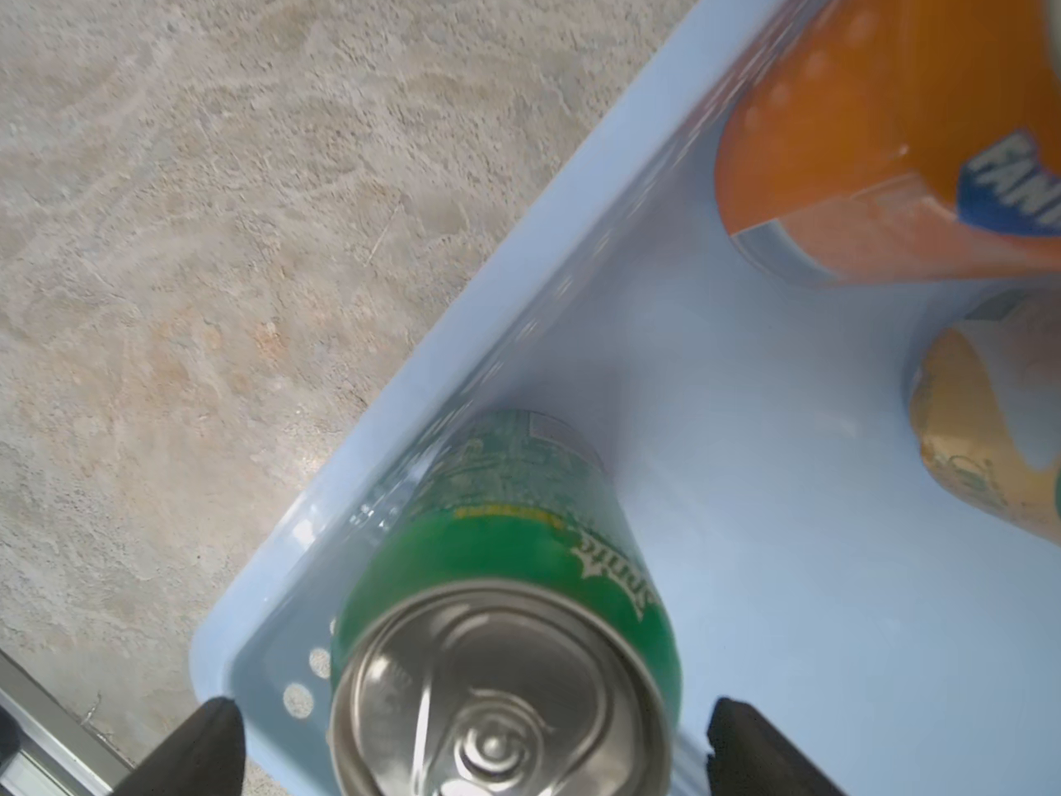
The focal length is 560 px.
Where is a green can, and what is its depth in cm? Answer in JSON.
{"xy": [506, 690], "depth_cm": 8.7}
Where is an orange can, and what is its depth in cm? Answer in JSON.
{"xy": [1028, 105], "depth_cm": 7.0}
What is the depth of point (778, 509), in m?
0.189
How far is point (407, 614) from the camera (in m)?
0.088
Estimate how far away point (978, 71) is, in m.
0.072
